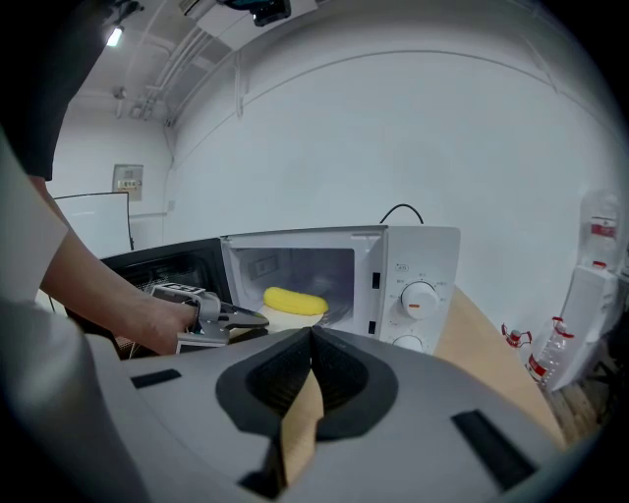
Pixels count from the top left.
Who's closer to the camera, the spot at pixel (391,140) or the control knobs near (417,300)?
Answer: control knobs near (417,300)
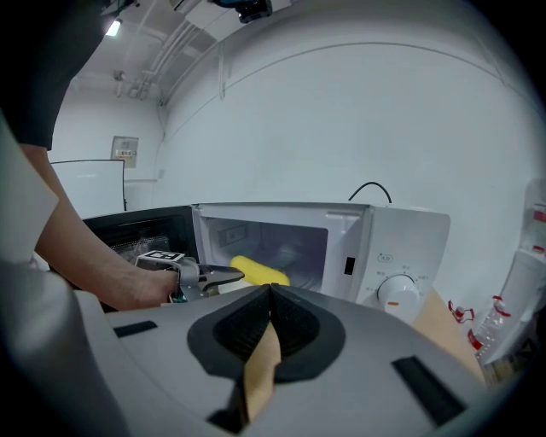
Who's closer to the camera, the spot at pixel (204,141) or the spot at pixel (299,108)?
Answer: spot at pixel (299,108)
